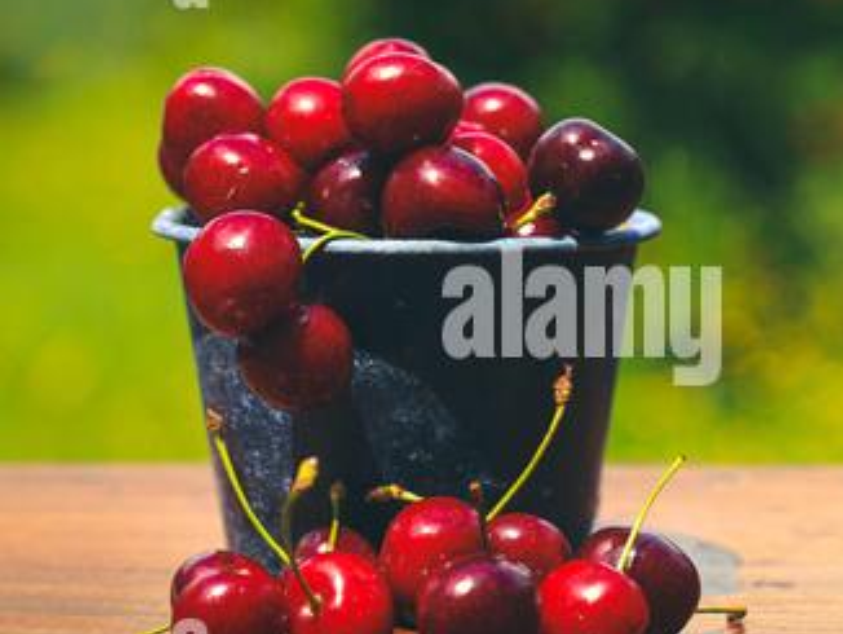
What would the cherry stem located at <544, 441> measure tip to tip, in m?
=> Approximately 0.04 m
